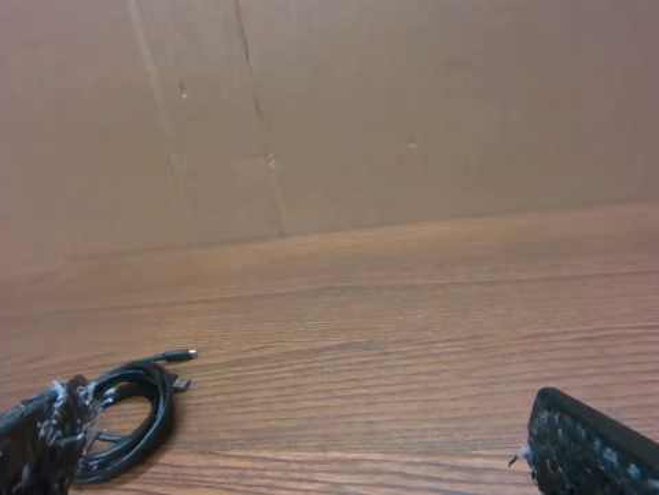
* **measured depth of the spot at pixel <617, 410>:** 30.3 centimetres
* **the spot at pixel <280, 238> camera distance:** 66.0 centimetres
* **estimated 3D distance, the spot at pixel <494, 110> to the spot at pixel <280, 238>:** 33.5 centimetres
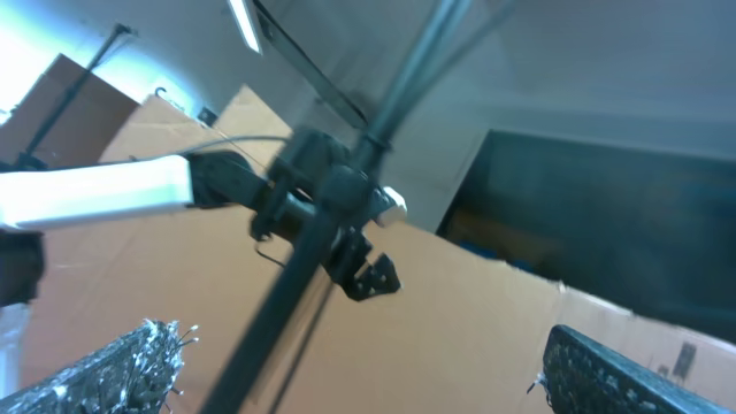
* **measured depth of the spot at pixel <600, 135>:** 272.0 centimetres
* **the spot at pixel <428, 193> camera distance:** 353.9 centimetres
* **estimated 3D distance, the spot at pixel <605, 99> to the spot at pixel <714, 349>:** 231.4 centimetres
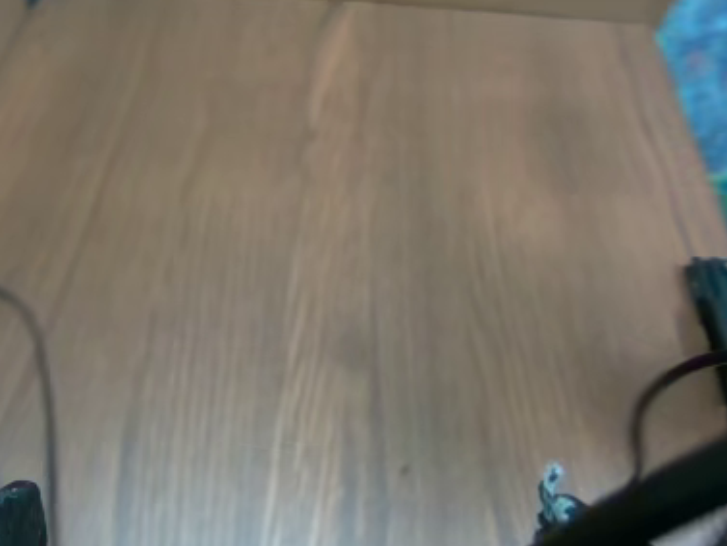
* **measured depth of the spot at pixel <346, 207>:** 63.0 centimetres
* **the spot at pixel <47, 313> camera distance:** 52.4 centimetres
* **estimated 3D distance, the spot at pixel <87, 504> to the spot at pixel <47, 313>:** 17.8 centimetres
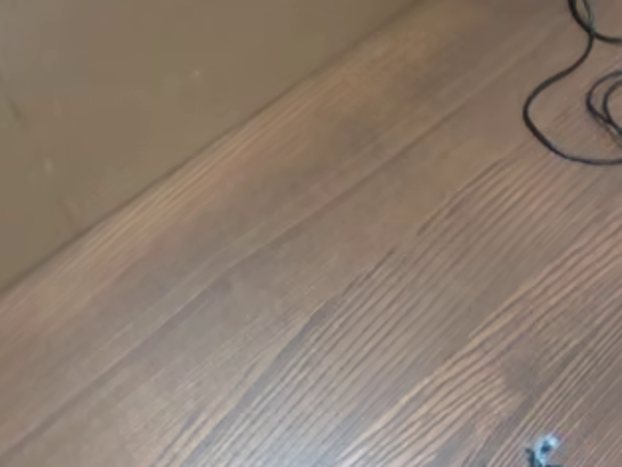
* **measured depth of the spot at pixel <318, 360>:** 62.8 centimetres
* **the spot at pixel <479, 181> camera distance:** 75.3 centimetres
* **estimated 3D distance, the spot at pixel <114, 364> to the spot at pixel <479, 181>:** 44.4 centimetres
